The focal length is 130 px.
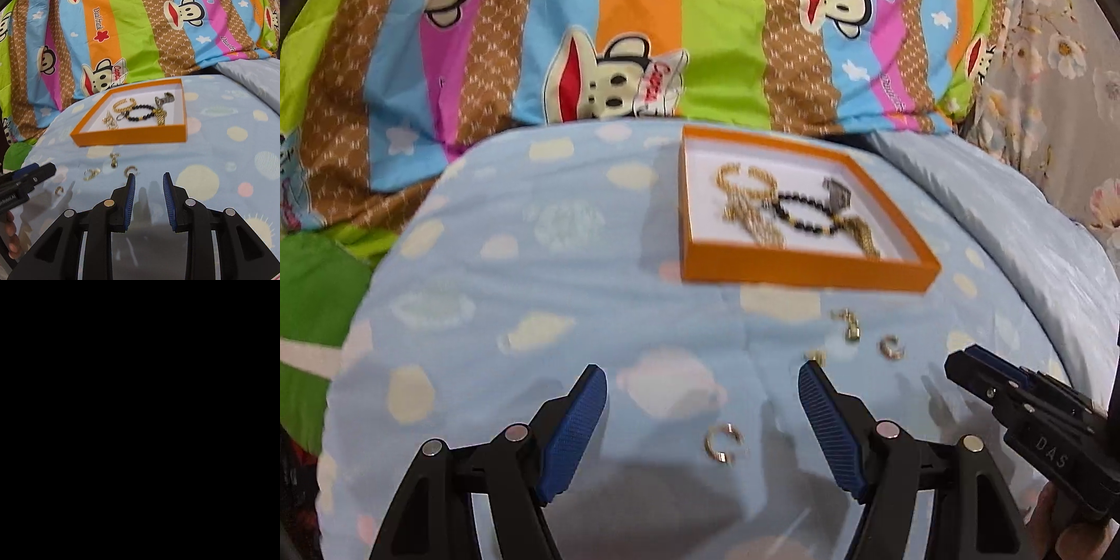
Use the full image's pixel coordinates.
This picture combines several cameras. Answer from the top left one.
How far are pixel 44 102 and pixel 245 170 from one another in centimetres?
76.8

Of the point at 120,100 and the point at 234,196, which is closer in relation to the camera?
the point at 234,196

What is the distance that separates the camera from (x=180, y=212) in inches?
2.67

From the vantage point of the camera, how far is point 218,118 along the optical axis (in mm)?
200

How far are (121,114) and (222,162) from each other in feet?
0.745

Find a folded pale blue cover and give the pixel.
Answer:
(277, 90)

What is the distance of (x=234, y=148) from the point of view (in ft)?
0.483

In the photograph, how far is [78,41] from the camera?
1.409 ft

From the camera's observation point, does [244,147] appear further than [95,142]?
No

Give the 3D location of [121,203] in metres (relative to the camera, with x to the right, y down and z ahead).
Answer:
(-0.012, 0.040, 0.078)

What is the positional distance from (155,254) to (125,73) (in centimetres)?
56.5

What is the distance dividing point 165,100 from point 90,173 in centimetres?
21.0

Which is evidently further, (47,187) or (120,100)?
(120,100)

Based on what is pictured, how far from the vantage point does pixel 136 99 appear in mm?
337

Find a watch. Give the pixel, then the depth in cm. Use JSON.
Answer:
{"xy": [161, 115], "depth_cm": 23.6}

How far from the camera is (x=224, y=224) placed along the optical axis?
5.2 cm

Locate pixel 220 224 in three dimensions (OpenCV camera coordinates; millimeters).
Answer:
(48, 50, 57)

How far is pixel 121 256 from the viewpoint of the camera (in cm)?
9.3

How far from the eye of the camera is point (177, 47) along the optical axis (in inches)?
16.66

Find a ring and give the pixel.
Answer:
(130, 170)
